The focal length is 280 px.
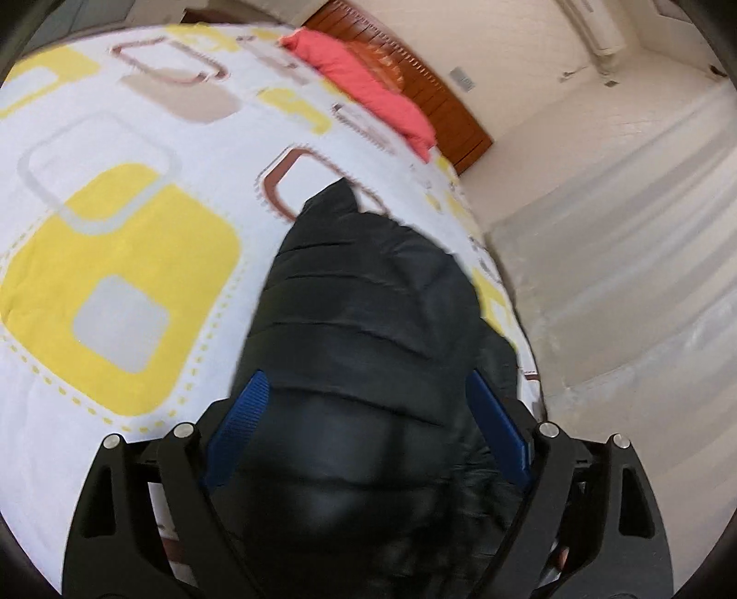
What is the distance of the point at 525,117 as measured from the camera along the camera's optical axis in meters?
1.431

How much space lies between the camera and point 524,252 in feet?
3.251

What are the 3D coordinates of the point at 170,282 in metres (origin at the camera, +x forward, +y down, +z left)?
(0.193, -0.014, 0.162)

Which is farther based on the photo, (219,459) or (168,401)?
(168,401)

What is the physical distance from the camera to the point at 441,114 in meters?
1.459

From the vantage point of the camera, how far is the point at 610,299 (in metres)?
0.643

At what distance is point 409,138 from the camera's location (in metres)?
1.131

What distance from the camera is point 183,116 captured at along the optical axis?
273 mm

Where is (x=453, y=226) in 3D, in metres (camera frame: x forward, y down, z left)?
(0.960, -0.257, -0.308)

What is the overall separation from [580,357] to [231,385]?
0.870 m

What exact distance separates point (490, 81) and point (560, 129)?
55.4 centimetres

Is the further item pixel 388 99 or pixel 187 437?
pixel 388 99

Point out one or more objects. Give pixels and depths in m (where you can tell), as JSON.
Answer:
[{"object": "brown wooden headboard", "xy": [442, 106], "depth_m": 1.427}, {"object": "bed", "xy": [115, 286]}]

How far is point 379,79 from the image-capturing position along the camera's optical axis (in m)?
1.031

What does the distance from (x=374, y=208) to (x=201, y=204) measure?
0.360 meters

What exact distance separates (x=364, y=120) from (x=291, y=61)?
0.393 m

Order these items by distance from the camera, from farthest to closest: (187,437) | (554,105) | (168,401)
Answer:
1. (554,105)
2. (168,401)
3. (187,437)

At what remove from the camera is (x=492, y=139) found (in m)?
1.595
